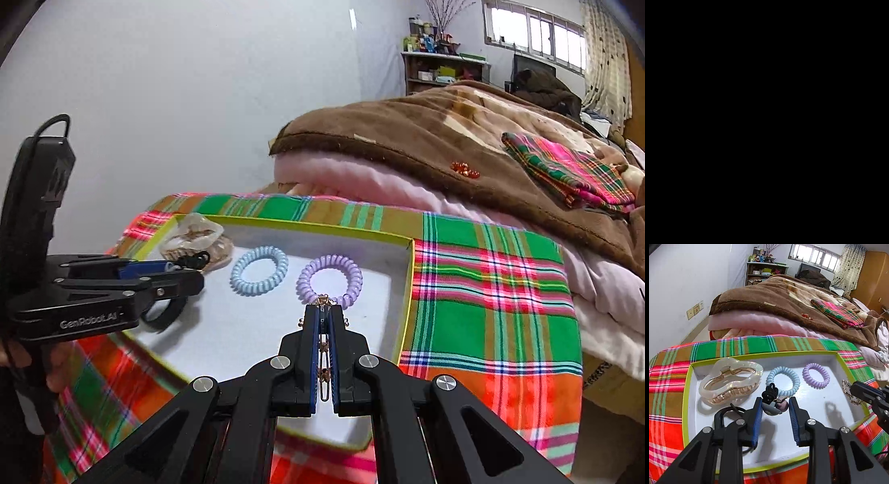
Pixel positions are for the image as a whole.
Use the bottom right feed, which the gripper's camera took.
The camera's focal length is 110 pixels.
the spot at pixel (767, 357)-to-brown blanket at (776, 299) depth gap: 22.1 centimeters.
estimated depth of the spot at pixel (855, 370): 23.2 centimeters.
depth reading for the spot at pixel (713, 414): 13.7 centimeters.
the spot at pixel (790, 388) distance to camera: 17.8 centimeters.
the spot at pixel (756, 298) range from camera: 36.1 centimeters.
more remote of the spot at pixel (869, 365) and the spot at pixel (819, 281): The spot at pixel (819, 281).
